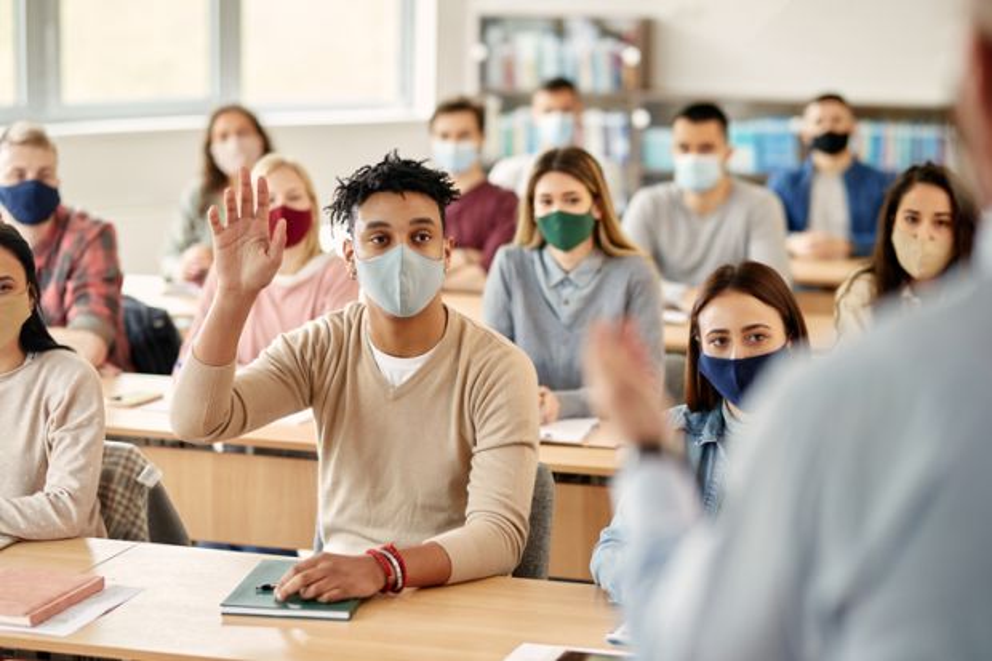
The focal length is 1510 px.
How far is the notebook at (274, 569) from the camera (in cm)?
240.6
